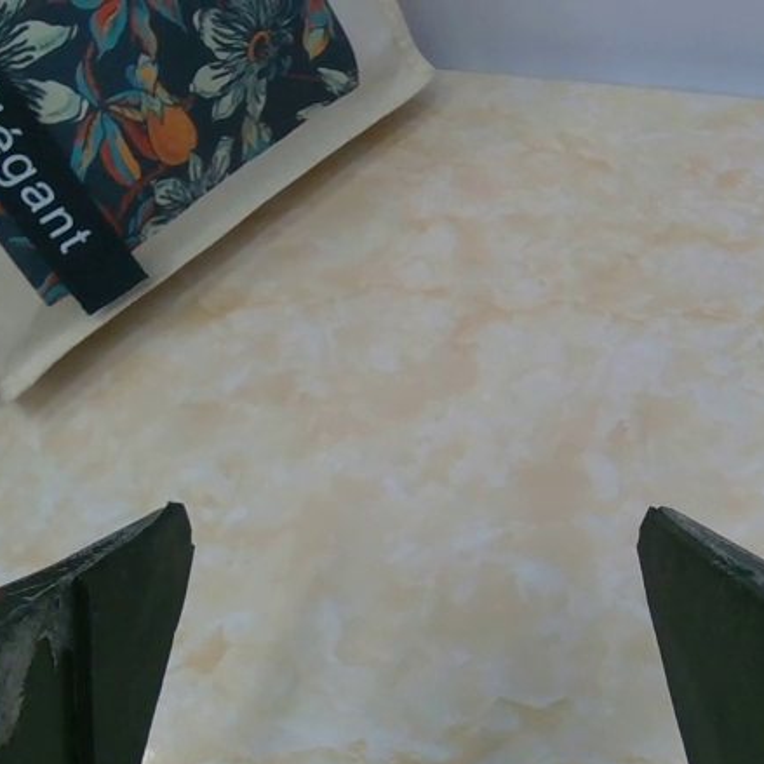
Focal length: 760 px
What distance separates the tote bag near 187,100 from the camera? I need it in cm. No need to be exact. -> 40
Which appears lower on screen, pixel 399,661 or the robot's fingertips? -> pixel 399,661
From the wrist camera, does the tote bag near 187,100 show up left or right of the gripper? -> left
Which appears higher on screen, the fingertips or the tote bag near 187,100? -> the tote bag near 187,100
